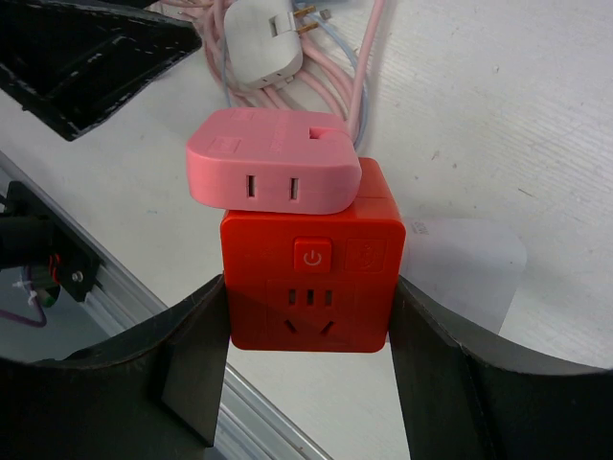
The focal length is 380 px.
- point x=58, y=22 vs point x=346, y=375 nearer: point x=58, y=22
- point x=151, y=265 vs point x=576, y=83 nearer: point x=576, y=83
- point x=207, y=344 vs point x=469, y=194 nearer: point x=207, y=344
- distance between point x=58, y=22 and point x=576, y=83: 10.9 inches
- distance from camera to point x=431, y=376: 3.5 inches
